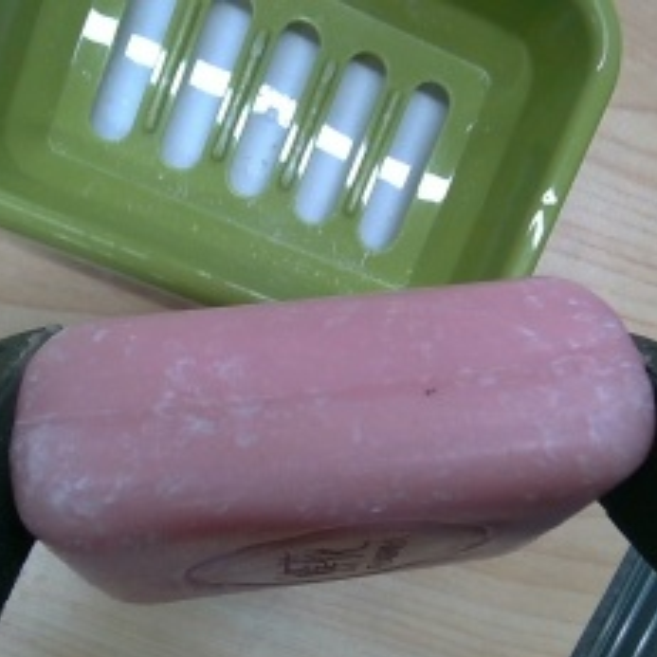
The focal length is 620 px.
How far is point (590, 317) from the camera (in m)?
0.076
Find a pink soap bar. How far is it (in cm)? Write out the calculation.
Position in the image: (277, 445)
Edge pixels: (16, 475), (651, 396)
Span in pixels = sqrt((651 - 16)^2 + (475 - 396)^2) = 640 px
Actual span: about 7.2 cm
Depth = focal length * actual span / span in pixels = 620 * 7.2 / 640 = 7.0 cm
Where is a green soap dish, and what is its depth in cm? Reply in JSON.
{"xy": [257, 149], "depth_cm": 15.0}
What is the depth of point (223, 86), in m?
0.148
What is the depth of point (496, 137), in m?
0.148
